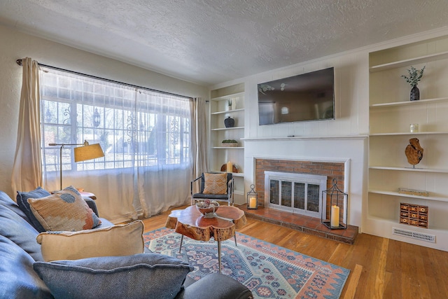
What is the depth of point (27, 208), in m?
1.55
